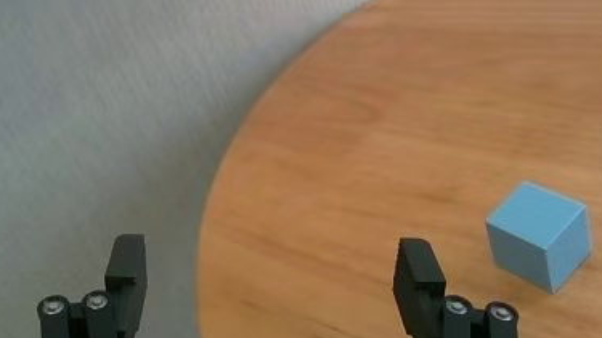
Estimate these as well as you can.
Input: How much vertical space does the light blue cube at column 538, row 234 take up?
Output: 3.1cm.
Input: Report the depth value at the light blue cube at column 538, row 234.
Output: 26.6cm.
